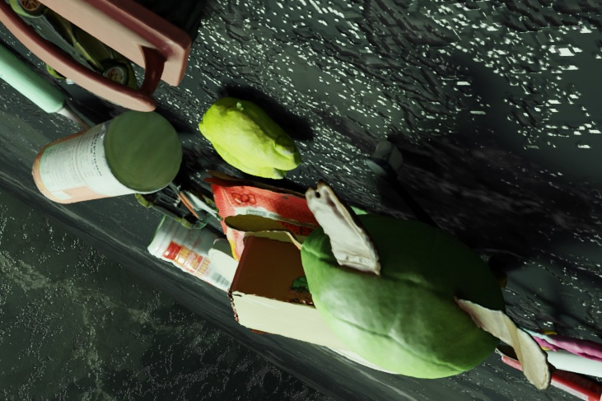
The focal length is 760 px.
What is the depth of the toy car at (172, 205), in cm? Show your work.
Opposite edges: (136, 193), (204, 227)
Physical size across the line of sight ≈ 8.2 cm
Apparent size = √((204 - 136)² + (227 - 193)²) = 76 px
Depth = focal length × physical size / apparent size = 760 × 8.2 / 76 = 82.0 cm
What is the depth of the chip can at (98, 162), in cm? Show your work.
Opposite edges: (32, 170), (182, 150)
Physical size across the line of sight ≈ 14.5 cm
Apparent size = √((182 - 32)² + (170 - 150)²) = 151 px
Depth = focal length × physical size / apparent size = 760 × 14.5 / 151 = 73.0 cm
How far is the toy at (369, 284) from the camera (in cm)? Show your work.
Opposite edges: (237, 267), (552, 370)
Physical size across the line of sight ≈ 20.4 cm
Apparent size = √((552 - 237)² + (370 - 267)²) = 331 px
Depth = focal length × physical size / apparent size = 760 × 20.4 / 331 = 46.8 cm
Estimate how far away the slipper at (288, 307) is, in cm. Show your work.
Opposite edges: (211, 250), (394, 373)
Physical size across the line of sight ≈ 25.2 cm
Apparent size = √((394 - 211)² + (373 - 250)²) = 220 px
Depth = focal length × physical size / apparent size = 760 × 25.2 / 220 = 87.1 cm
